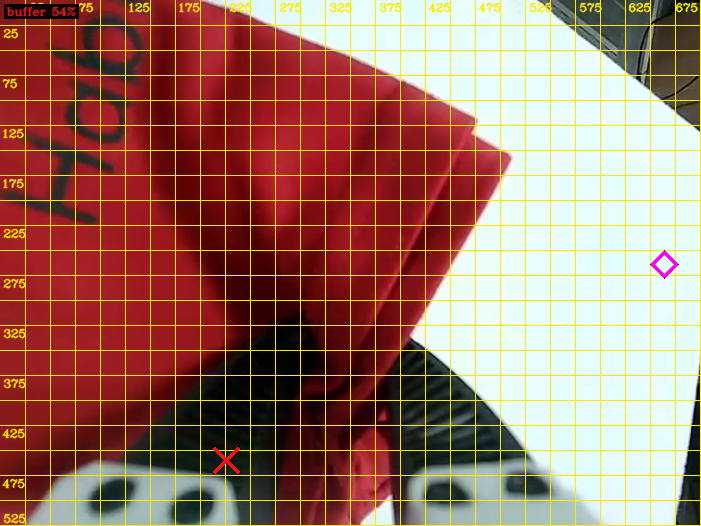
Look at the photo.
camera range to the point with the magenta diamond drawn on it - 32.3 centimetres
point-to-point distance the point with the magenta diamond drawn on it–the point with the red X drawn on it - 32.7 centimetres
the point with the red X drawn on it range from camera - 8.4 centimetres
